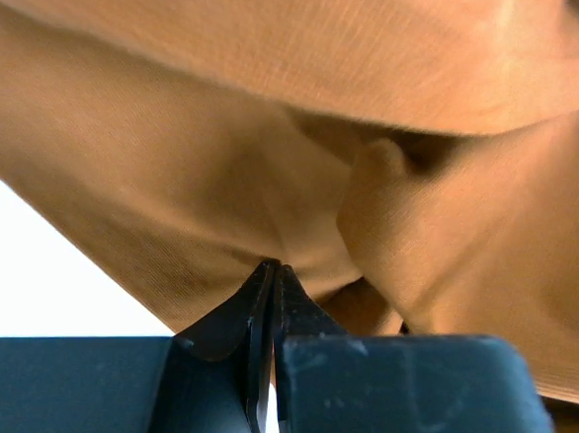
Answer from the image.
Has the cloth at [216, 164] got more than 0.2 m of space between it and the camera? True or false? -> False
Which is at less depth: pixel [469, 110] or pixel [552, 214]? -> Pixel [469, 110]
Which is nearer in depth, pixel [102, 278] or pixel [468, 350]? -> Pixel [468, 350]
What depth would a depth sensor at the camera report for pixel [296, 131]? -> 0.143 m
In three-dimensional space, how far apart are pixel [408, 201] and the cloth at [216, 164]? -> 0.069 m
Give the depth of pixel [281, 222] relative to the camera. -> 0.146 m
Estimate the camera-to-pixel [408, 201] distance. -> 0.139 m
